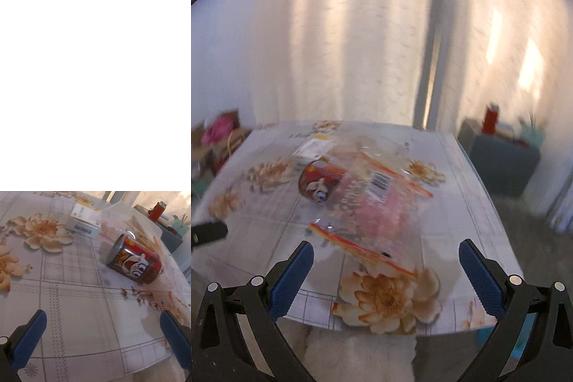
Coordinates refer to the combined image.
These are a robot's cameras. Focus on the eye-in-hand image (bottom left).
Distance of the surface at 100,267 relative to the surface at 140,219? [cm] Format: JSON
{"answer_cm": 15.7}

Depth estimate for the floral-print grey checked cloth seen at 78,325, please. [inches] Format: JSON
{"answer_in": 6.8}

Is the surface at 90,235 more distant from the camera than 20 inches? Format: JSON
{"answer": false}

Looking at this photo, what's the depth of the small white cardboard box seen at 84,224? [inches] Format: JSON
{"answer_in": 10.5}

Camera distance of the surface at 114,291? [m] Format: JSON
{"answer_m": 0.232}

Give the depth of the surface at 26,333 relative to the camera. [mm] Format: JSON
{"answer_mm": 77}

